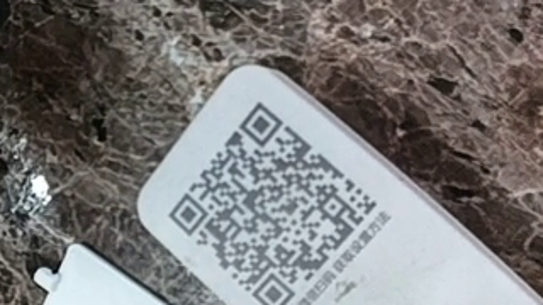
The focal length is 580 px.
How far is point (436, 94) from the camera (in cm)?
10.3
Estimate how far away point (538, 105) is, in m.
0.10
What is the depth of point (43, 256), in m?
0.14
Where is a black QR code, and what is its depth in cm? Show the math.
Position in the image: (270, 204)
Opposite edges: (212, 159), (328, 261)
Size in pixels = sqrt((328 - 212)^2 + (261 - 159)^2) = 154 px
Actual size ≈ 2.5 cm
Distance from the camera = focal length * actual size / size in pixels = 580 * 2.5 / 154 = 9.4 cm
